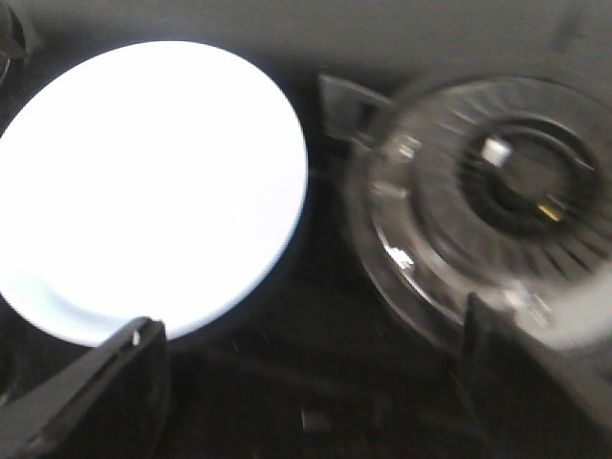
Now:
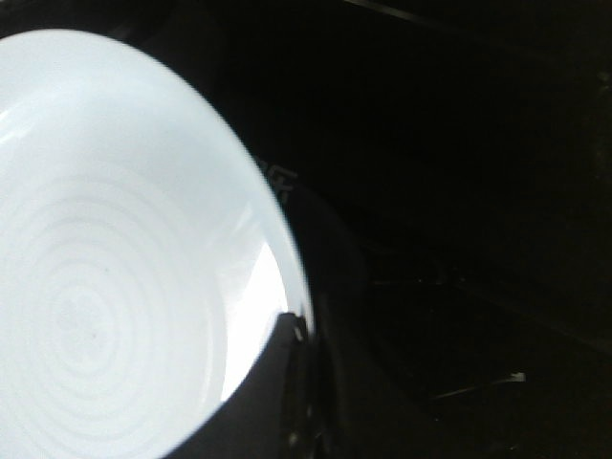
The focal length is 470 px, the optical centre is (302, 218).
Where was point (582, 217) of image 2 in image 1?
[343, 284]
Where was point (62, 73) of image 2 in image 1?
out of view
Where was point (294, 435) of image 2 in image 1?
on the gripper
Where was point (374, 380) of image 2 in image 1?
on the gripper
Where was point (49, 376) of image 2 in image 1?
out of view
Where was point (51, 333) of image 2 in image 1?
out of view
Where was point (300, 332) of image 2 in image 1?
on the gripper
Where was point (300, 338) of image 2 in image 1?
on the gripper
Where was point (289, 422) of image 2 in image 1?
on the gripper
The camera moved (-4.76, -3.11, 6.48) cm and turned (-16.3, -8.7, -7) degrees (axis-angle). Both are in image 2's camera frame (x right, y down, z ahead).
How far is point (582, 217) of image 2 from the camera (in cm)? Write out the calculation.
Match in image 1: (343, 284)
Lens distortion: small
Without the rotation = (343, 284) rotated by (16.3, 8.7, 7) degrees = (416, 159)
Parallax in x = 416 − 582 = -166 px
Pixels from centre = 416 − 302 = 114 px
Depth = (focal length × move right − pixels from centre × move ahead) ÷ parallax = (470 × (-4.76) − 114 × 6.48) ÷ (-166) = (-2237.2 − 738.72) ÷ (-166) = -2975.92 ÷ (-166) = 17.9 cm
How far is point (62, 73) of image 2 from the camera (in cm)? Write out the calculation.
Match in image 1: out of view, so can't triangulate
Depth ≈ 14.0 cm
